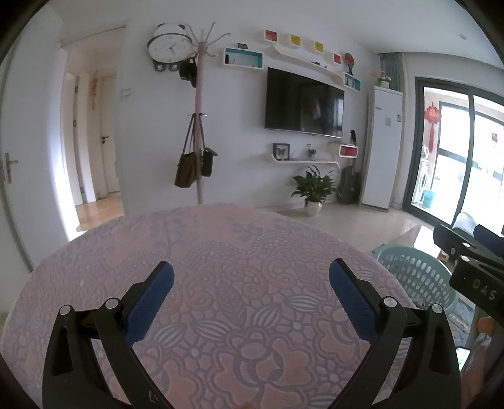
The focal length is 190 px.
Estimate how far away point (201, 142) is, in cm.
138.0
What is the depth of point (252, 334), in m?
0.16
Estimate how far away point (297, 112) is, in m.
1.74
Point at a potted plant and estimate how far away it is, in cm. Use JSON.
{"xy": [315, 188], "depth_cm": 194.0}
